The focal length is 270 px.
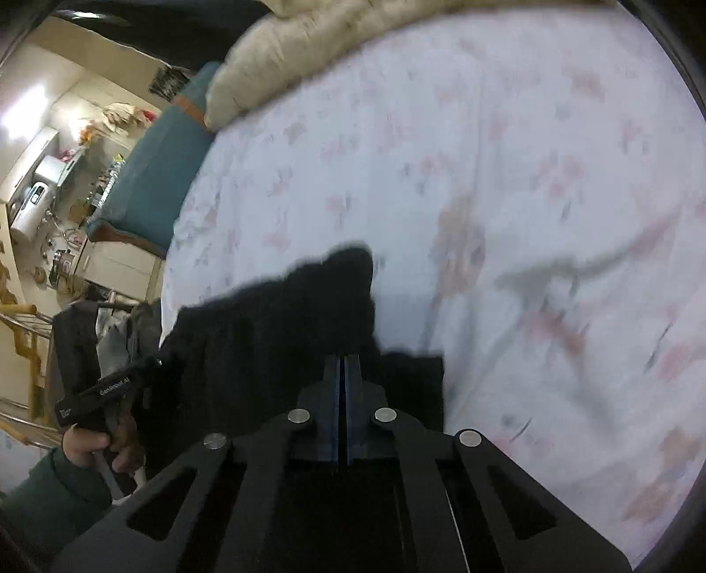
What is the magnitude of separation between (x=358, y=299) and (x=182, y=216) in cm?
48.2

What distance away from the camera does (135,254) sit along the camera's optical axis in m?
1.982

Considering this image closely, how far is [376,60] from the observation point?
34.5 centimetres

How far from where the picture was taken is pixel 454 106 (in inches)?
8.61

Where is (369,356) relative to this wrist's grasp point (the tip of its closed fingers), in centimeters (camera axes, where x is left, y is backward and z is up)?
(-1.6, -4.1, -0.4)

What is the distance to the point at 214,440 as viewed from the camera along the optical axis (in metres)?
0.065

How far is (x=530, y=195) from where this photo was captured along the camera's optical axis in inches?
6.13

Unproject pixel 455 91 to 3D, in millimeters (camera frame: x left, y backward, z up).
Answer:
(-126, -224, 227)

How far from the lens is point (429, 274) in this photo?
0.623 ft

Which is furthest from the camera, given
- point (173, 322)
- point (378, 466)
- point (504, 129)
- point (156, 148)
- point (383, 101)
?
point (156, 148)

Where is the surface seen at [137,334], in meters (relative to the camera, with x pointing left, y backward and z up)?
(0.393, -0.406, -0.080)

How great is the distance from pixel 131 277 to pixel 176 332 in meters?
2.422

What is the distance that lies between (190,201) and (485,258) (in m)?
0.558

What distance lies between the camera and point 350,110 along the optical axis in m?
0.319

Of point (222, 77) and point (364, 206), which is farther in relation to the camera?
point (222, 77)

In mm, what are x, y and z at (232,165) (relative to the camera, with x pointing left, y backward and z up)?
(219, -464, 251)

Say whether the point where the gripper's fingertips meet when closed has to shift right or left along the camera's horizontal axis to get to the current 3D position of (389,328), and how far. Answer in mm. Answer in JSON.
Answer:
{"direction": "right", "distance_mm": 33}

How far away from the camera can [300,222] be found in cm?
29.3

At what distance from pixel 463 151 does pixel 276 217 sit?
22.8cm

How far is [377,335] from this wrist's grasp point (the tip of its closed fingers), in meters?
0.074

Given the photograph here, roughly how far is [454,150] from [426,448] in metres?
0.235

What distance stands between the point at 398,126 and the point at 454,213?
140 mm

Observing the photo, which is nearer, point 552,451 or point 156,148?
point 552,451

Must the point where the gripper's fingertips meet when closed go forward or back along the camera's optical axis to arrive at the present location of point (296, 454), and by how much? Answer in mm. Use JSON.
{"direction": "back", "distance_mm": 62}

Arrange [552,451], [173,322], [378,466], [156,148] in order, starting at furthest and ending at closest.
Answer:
1. [156,148]
2. [173,322]
3. [552,451]
4. [378,466]

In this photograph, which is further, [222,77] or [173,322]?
[222,77]

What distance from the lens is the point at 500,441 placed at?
126 millimetres
